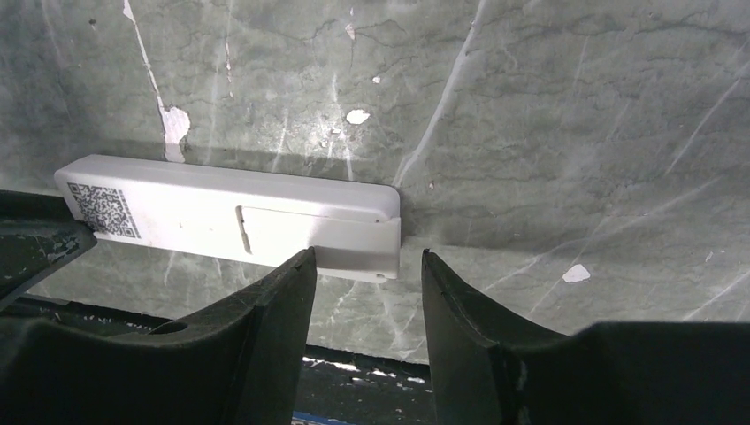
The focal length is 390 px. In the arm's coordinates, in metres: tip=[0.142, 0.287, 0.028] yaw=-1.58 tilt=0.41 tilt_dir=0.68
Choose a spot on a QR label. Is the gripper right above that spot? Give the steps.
QR label: pixel (103, 204)
Spot straight below the gripper: (369, 254)
Gap right in the picture ≈ -0.117 m
Gap up in the picture ≈ 0.011 m
Picture right, in the arm's axes = (cos(yaw), sin(yaw)) = (cos(-1.58), sin(-1.58)) = (-0.009, -1.000)
Picture up, in the arm's axes = (-sin(yaw), cos(yaw)) = (1.000, -0.009)
Move = gap right · picture right + gap up · picture up = -0.117 · (-0.009, -1.000) + 0.011 · (1.000, -0.009) = (0.012, 0.117) m
Goal = tip + move = (0.142, 0.287) + (0.012, 0.117) = (0.154, 0.404) m
Length of the move = √(0.012² + 0.117²) = 0.118 m
Lined up (within 0.02 m)? 0.118 ≥ 0.02, so no
